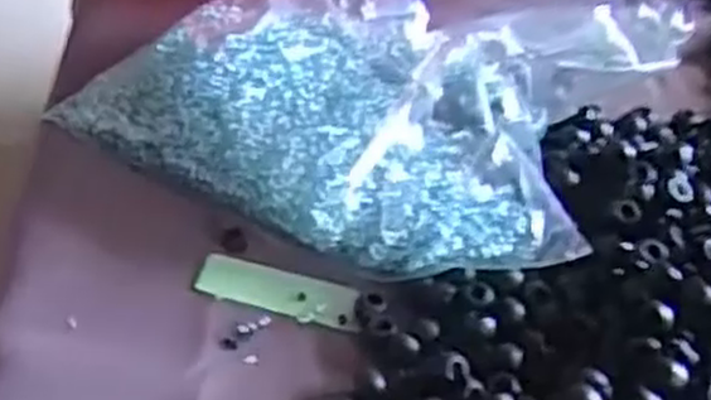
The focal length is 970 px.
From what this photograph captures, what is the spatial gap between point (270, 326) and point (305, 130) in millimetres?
103

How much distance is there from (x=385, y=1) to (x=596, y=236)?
0.19 m

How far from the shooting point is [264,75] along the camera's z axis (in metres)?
0.50

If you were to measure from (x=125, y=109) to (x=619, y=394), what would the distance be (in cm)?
27.5

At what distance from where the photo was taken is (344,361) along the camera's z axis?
1.400 ft

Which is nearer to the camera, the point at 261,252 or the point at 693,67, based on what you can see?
the point at 261,252

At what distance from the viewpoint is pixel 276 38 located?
1.701 feet

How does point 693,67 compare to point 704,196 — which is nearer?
point 704,196

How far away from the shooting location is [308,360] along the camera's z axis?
42.8 centimetres

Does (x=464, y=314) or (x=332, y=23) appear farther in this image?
(x=332, y=23)

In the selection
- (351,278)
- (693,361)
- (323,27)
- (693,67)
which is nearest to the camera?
(693,361)

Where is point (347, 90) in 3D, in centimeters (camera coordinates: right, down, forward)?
(-0.5, -6.0, 53.1)

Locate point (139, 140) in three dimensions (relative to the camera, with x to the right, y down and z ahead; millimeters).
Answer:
(-109, -30, 487)

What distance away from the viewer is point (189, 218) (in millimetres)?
471

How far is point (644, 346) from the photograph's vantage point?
0.40m

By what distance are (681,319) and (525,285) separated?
6.9 cm

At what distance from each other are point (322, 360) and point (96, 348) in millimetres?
98

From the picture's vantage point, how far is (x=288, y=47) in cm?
51.9

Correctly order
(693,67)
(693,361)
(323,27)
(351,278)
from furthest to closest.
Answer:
(693,67) > (323,27) > (351,278) > (693,361)

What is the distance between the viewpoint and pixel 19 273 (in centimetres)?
44.3

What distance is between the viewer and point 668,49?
0.51 m

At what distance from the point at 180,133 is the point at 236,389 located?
0.13 meters

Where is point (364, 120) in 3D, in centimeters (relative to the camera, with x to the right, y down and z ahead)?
(0.5, -4.2, 51.8)
